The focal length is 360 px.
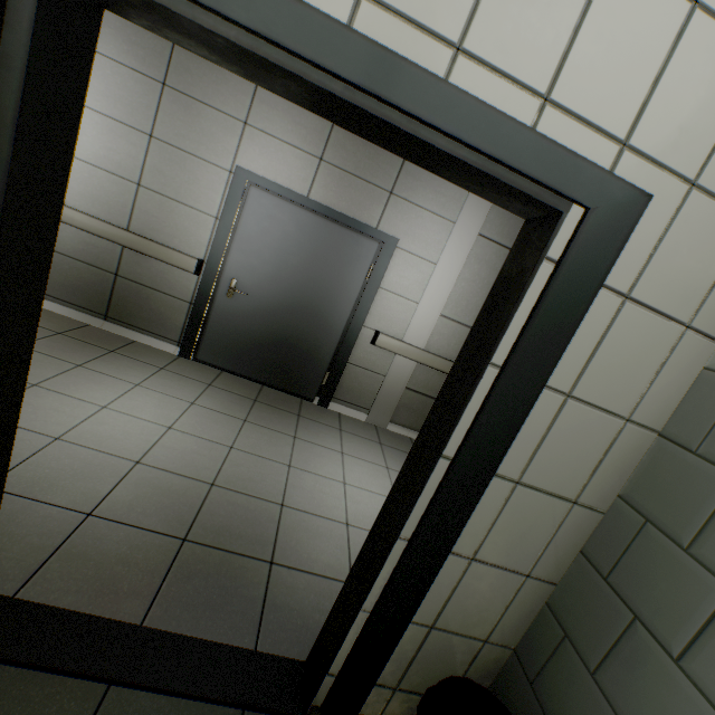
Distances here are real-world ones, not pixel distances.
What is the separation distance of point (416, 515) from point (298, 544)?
137cm

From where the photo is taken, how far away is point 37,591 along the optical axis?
1.48m

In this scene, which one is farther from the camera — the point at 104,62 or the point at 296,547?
the point at 104,62

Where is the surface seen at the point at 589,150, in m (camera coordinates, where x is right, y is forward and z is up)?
(0.61, 0.94, 0.55)

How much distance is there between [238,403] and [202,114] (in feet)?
9.58

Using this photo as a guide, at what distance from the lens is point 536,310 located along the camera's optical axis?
1025mm

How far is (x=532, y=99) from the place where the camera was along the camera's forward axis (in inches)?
35.4

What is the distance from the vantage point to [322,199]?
3861 mm

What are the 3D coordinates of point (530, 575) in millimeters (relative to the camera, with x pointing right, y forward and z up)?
(637, 1320, -807)

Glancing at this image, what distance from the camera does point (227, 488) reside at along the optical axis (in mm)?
2475

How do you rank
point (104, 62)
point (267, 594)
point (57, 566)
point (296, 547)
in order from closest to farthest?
point (57, 566) → point (267, 594) → point (296, 547) → point (104, 62)

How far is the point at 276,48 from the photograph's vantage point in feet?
2.72

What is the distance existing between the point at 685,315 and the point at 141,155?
4.50 metres

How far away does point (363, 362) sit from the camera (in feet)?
14.4

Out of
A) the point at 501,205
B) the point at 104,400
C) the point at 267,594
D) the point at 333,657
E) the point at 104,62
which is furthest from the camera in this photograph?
the point at 104,62

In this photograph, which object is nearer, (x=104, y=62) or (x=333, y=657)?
(x=333, y=657)

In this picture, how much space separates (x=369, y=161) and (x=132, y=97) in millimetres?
2384

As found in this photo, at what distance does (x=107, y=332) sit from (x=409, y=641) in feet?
13.8

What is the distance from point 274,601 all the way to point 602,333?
1938mm

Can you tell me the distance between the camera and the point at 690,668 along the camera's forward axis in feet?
2.99

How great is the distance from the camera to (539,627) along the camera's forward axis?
4.42 ft

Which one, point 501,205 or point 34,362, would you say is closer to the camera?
point 501,205

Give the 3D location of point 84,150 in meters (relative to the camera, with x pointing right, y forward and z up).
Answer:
(-2.73, 3.57, 2.07)
